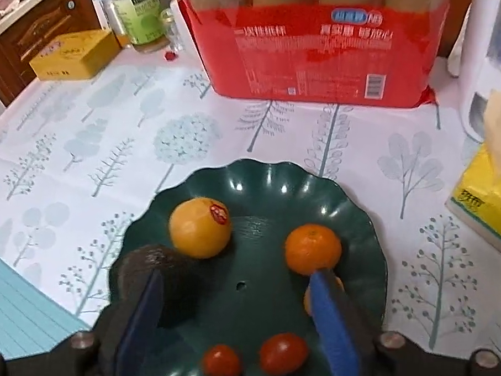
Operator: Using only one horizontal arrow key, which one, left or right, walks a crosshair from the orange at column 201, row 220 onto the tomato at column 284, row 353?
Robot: right
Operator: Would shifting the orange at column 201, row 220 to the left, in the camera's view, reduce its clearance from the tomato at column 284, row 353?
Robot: no
